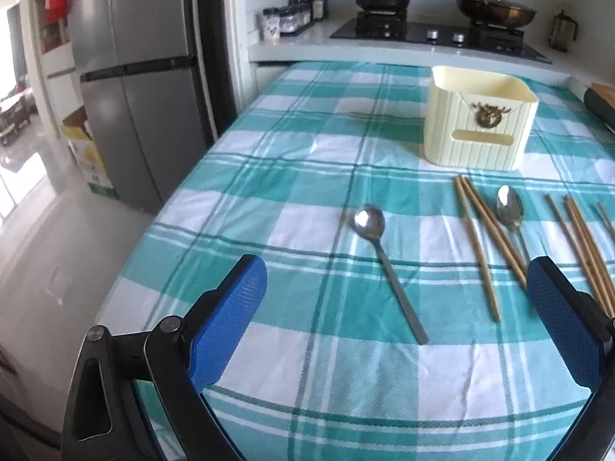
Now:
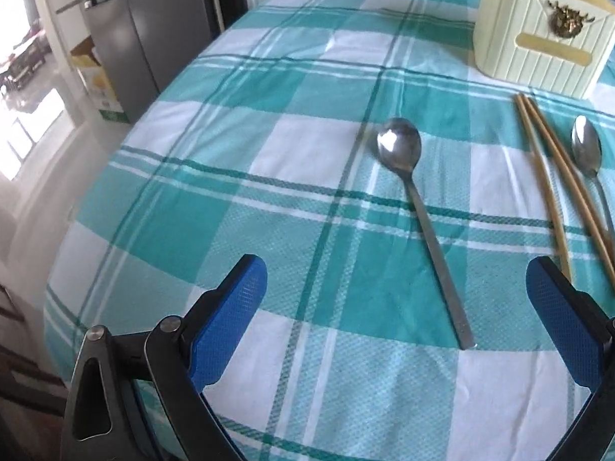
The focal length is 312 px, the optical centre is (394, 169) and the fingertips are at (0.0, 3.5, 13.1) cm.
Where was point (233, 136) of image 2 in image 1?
[251, 219]
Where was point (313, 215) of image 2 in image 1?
[316, 270]
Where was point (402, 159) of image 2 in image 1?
[372, 231]
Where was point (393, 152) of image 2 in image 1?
[366, 227]
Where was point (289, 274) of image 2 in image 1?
[304, 306]
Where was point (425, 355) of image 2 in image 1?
[396, 349]
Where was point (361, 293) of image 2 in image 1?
[352, 314]
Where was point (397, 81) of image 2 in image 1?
[366, 175]
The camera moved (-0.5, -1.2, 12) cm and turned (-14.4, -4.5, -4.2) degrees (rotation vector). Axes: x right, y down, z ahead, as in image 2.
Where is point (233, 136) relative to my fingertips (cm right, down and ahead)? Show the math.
Same point in image 1: (251, 219)
Lens distortion: large, but it mostly cancels out here
With the camera's turn undone = (251, 219) rotated by (14.4, 4.5, 4.2) degrees = (280, 130)
Parallax in x = 280 - 233 = 47 px
Pixels from centre = 280 - 394 = -114 px
Depth = (focal length * move right - pixels from centre * move ahead) / parallax = (312 * (-0.5) - (-114) * 12) / 47 = (-156 - (-1368)) / 47 = 1212 / 47 = 25.8 cm
Right of the camera ~ -14.8 cm
Down from the camera ~ -3.0 cm
Offset = (right, down, depth) - fingertips = (-14.8, -3.0, 25.8) - (0.0, 3.5, 13.1) = (-14.8, -6.5, 12.7) cm
Would closing now pinch that exact spot? no
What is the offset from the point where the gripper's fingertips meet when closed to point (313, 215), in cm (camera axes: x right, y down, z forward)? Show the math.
Same point in image 1: (316, 270)
Lens distortion: too large to triangulate
Estimated depth ~ 21.0 cm
Right of the camera ~ -5.7 cm
Down from the camera ~ 3.2 cm
Offset = (right, down, depth) - fingertips = (-5.7, 3.2, 21.0) - (0.0, 3.5, 13.1) = (-5.7, -0.3, 7.9) cm
Would closing now pinch that exact spot? no
